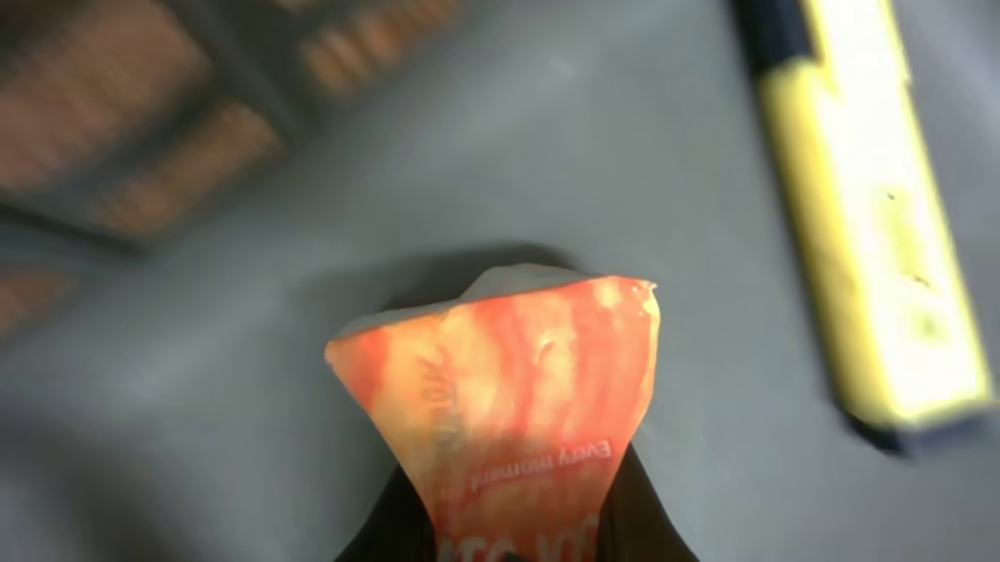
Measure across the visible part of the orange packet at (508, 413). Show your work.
Real span ≈ 3.8 cm
Edges: (367, 413), (644, 413)
Span in the image = 644 - 367 = 277 px
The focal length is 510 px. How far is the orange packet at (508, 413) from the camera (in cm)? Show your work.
Distance = focal length * real span / span in the image = 510 * 3.8 / 277 = 7.0 cm
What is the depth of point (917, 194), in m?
0.101
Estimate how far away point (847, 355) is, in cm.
10.6
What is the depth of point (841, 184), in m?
0.100
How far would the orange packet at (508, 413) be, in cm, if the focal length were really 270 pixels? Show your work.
Distance = focal length * real span / span in the image = 270 * 3.8 / 277 = 3.7 cm
